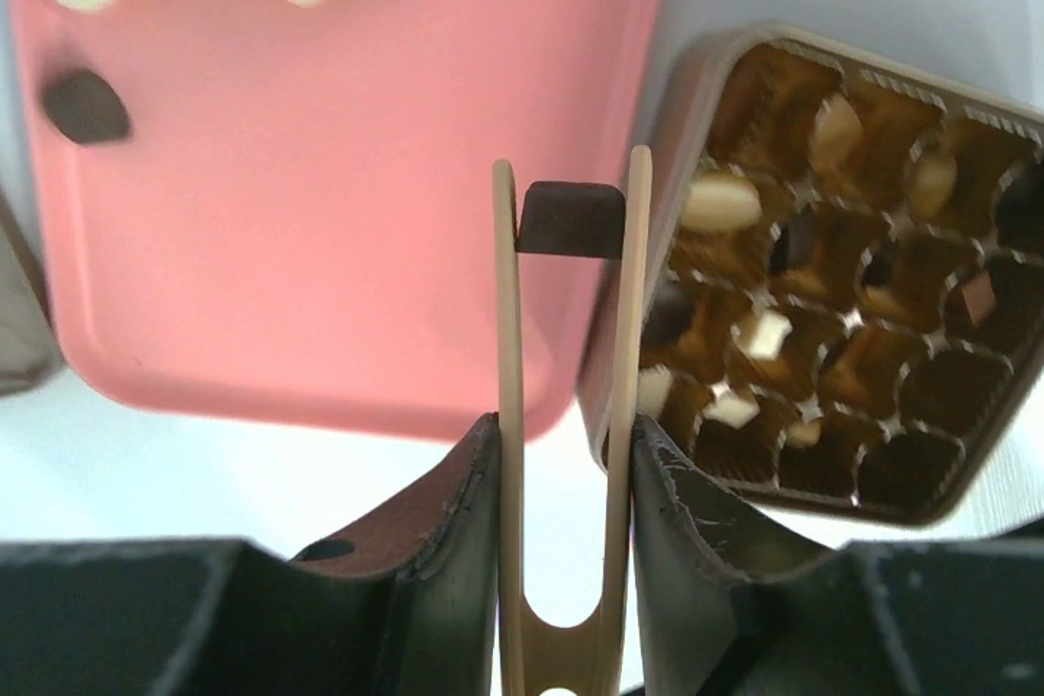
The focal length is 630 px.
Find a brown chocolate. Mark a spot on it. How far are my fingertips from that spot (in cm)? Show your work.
Where the fingertips would meet: at (567, 425), depth ≈ 14.9 cm
Brown chocolate: at (81, 105), depth ≈ 21.9 cm
Forward = object depth - fingertip depth = 21.9 - 14.9 = 7.0 cm
Right of the fingertips ≈ -17.3 cm
Down from the fingertips ≈ -10.5 cm
Straight-line distance = √(forward² + right² + down²) = √(7.0² + (-17.3)² + (-10.5)²) = 21.4 cm
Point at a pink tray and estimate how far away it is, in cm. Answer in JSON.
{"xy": [270, 257], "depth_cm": 26.6}
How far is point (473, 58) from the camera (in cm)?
24.4
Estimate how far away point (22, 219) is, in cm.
24.9
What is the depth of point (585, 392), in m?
0.28
